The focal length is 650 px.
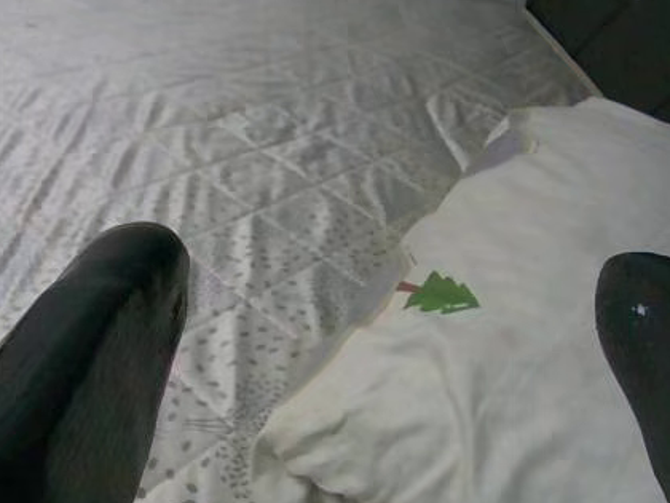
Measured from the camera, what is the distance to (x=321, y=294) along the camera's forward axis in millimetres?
585

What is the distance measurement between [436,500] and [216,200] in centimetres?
41.5

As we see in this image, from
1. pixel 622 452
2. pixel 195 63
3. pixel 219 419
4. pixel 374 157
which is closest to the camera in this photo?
pixel 622 452

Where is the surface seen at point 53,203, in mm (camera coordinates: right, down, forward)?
(-270, -46, 627)

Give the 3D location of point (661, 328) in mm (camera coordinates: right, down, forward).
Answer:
(43, 10, 84)

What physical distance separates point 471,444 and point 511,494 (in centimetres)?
3.0

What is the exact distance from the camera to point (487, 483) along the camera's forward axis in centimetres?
32.9

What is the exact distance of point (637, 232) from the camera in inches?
17.31

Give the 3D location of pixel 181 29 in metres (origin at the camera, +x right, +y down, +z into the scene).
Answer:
(-0.236, -0.340, 0.988)

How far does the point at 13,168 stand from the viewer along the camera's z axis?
661 millimetres

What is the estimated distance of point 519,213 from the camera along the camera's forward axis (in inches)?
18.18

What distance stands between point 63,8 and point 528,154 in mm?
783

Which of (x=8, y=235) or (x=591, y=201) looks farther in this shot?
(x=8, y=235)

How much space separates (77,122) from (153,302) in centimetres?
72.9

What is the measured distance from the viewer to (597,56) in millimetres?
1046

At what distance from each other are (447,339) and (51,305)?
0.318 meters

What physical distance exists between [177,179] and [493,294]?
0.406m

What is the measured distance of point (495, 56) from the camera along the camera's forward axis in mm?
1100

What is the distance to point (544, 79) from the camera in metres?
1.057

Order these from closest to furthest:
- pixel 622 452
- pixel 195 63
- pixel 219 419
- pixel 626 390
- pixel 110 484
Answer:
pixel 110 484
pixel 626 390
pixel 622 452
pixel 219 419
pixel 195 63

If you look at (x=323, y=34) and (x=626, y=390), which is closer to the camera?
(x=626, y=390)

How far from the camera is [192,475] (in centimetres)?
43.1

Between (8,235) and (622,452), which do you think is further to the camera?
(8,235)
